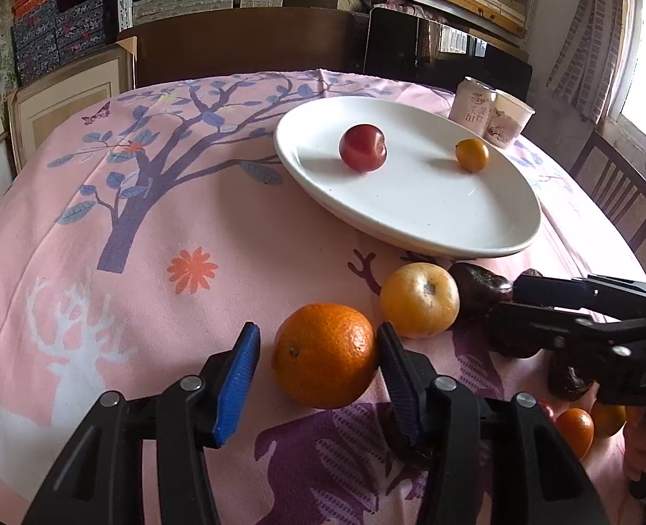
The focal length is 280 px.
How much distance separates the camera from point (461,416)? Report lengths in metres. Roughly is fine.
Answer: 0.06 m
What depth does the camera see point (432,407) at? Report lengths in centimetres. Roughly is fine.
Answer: 7 cm
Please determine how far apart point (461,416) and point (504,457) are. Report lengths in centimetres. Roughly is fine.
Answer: 2 cm
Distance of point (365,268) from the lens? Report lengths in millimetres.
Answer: 178 mm
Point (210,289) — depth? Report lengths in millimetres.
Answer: 154 mm
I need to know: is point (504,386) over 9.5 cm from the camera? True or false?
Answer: true
